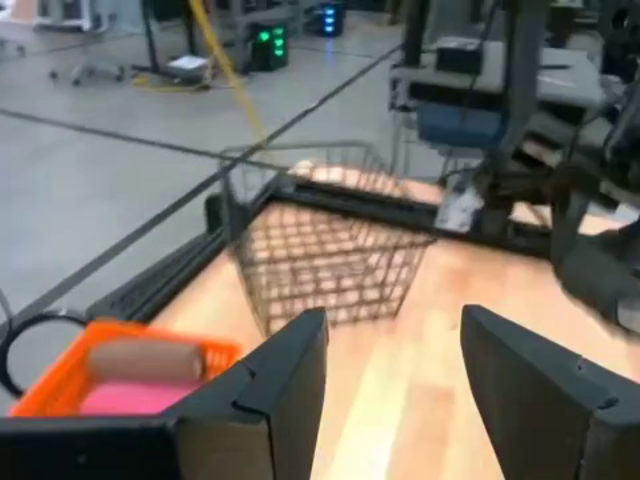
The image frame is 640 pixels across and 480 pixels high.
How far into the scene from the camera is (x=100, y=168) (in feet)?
8.88

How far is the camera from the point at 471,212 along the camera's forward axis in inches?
26.60

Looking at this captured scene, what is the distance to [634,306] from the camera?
22.7 cm

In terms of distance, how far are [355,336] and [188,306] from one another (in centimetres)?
20.5

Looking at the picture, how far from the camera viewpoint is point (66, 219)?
2244 millimetres

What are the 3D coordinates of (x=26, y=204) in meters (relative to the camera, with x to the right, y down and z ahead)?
(-1.520, -0.183, 2.360)

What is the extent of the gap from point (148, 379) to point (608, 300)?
0.37 m

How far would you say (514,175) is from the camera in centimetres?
58.8

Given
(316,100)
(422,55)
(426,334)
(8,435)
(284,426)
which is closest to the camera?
(8,435)

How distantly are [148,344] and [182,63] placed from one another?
4.25 metres

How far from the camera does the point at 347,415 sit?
40.9cm

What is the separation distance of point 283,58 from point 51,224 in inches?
126.97

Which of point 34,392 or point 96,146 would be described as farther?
point 96,146

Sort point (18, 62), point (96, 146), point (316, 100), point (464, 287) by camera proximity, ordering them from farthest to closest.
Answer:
point (18, 62) → point (316, 100) → point (96, 146) → point (464, 287)

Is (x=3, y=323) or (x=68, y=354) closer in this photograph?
(x=68, y=354)

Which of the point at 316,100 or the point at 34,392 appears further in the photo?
the point at 316,100

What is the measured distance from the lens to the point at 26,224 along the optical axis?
219.6 cm

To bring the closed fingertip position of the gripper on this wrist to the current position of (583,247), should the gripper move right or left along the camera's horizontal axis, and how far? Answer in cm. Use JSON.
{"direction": "right", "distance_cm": 17.4}

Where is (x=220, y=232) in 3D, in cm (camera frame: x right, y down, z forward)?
(-14.1, -1.0, 63.4)

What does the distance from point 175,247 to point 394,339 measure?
1.74 meters

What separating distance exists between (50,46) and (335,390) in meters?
5.83

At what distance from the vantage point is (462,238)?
0.64m

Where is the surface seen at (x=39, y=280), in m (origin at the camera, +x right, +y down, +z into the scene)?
(-1.148, 0.168, 1.859)

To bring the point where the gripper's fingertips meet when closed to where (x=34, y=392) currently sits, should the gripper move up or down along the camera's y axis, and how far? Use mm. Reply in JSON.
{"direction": "down", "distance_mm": 105}

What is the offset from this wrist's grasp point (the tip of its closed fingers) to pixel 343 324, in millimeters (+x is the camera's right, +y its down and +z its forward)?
(9, 79, 399)

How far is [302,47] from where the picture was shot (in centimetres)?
536.5

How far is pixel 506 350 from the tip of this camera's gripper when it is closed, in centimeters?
3.4
